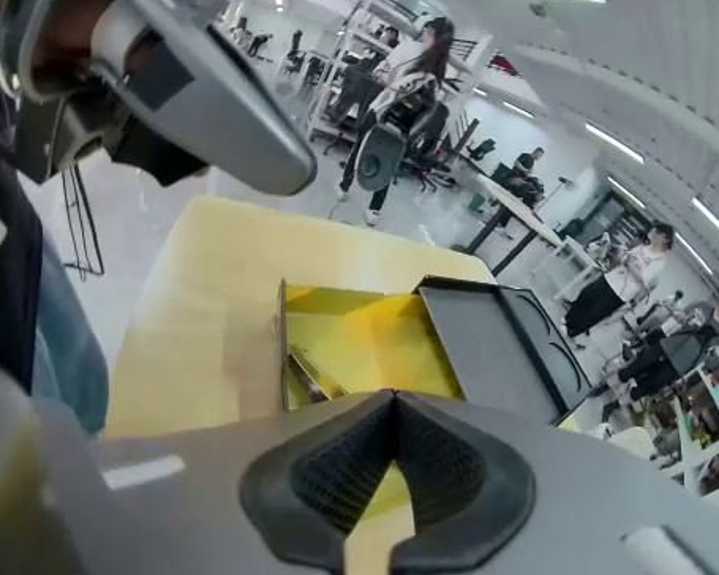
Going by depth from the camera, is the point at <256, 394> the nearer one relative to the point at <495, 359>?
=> Yep.
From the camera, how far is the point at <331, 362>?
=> It's 70.9 cm away.
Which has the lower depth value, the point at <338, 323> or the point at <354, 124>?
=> The point at <338, 323> is nearer the lens.
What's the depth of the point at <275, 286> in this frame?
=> I'd say 81.2 cm.
